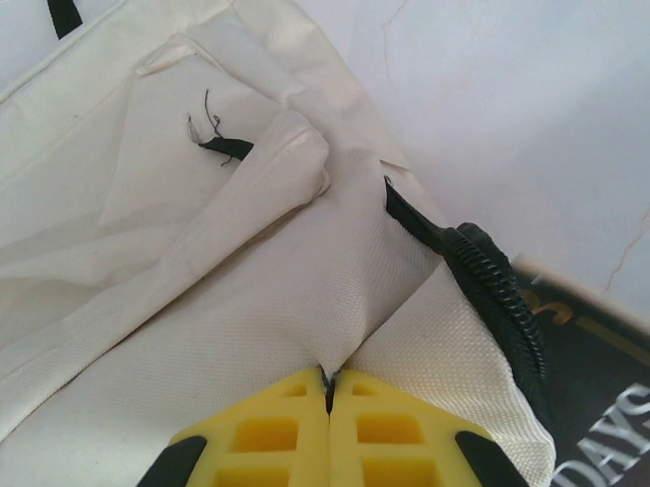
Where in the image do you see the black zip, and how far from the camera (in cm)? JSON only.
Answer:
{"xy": [488, 284], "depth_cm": 8.7}

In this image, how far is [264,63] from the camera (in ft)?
0.914

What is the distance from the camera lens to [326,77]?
30.0 centimetres

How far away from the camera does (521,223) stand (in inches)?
12.35

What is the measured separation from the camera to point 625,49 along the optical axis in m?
0.353

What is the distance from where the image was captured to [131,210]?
0.263 m

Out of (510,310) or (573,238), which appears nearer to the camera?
(510,310)

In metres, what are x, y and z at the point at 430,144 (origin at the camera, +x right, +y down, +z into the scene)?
(0.084, -0.079, 0.321)

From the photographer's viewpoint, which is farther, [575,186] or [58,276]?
[575,186]

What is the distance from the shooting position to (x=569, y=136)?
332 millimetres

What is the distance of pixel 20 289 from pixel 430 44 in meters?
0.356

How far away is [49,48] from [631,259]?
493 millimetres

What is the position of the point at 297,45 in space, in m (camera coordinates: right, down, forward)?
(-0.022, -0.151, 0.303)

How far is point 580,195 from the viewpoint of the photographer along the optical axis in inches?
12.69

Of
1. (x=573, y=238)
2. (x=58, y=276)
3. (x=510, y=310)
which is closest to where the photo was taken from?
(x=510, y=310)

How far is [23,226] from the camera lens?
0.266 metres

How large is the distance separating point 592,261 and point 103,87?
0.392 meters

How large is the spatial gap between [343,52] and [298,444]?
0.331 meters
